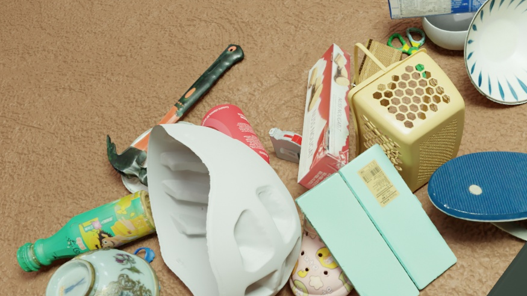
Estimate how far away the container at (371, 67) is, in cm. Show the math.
Edges: (351, 90), (404, 55)
Real size ≈ 10.3 cm
Apparent size = √((404 − 351)² + (90 − 55)²) = 64 px
Focal length ≈ 550 px
Depth = focal length × real size / apparent size = 550 × 10.3 / 64 = 88.5 cm
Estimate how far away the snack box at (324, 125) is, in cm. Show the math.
Edges: (333, 43), (320, 182)
Real size ≈ 21.1 cm
Apparent size = √((333 − 320)² + (182 − 43)²) = 140 px
Depth = focal length × real size / apparent size = 550 × 21.1 / 140 = 82.9 cm
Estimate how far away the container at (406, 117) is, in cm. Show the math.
Edges: (412, 53), (412, 191)
Real size ≈ 19.1 cm
Apparent size = 191 − 53 = 138 px
Depth = focal length × real size / apparent size = 550 × 19.1 / 138 = 76.1 cm
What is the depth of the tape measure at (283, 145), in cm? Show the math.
Edges: (269, 130), (298, 163)
Real size ≈ 6.8 cm
Apparent size = √((298 − 269)² + (163 − 130)²) = 44 px
Depth = focal length × real size / apparent size = 550 × 6.8 / 44 = 85.0 cm
